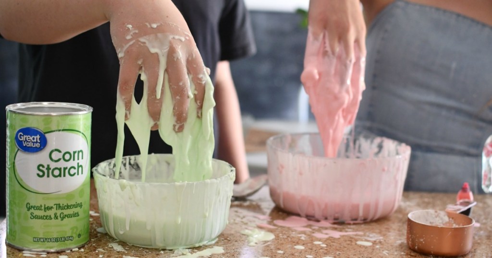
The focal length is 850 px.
length of the canister lid at pixel 49,108 (m)	0.083
the green corn starch canister at pixel 48,176 longest visible dimension (m)	0.140
the green corn starch canister at pixel 48,176 - width (m)	0.077
the pink bowl at pixel 337,176 longest visible dimension (m)	0.155
farther object (the metal spoon at pixel 249,186 | the canister lid at pixel 49,108)	metal spoon
lens-to-pink bowl at pixel 337,176 distance (m)	0.947
